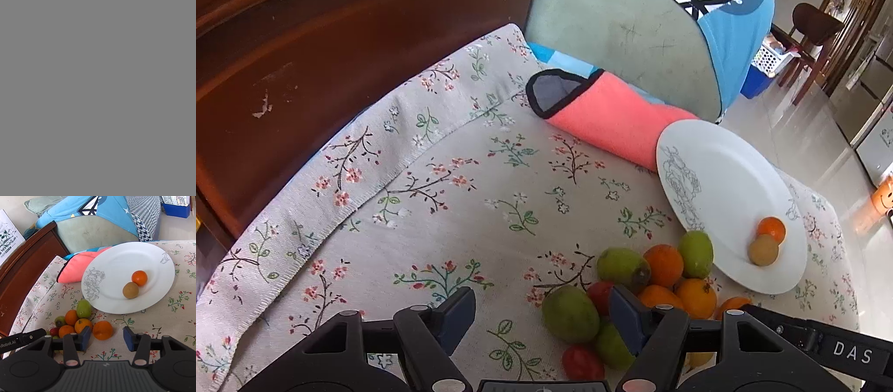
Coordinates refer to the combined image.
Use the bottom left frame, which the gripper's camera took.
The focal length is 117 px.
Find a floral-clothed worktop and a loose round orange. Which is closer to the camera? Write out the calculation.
Floral-clothed worktop: at (185, 321), depth: about 14.7 cm
Loose round orange: at (102, 330), depth: about 17.2 cm
Compare the depths: 14.7 < 17.2
Closer to the camera: floral-clothed worktop
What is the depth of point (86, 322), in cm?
19.3
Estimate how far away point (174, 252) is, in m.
0.242
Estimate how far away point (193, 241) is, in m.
0.235
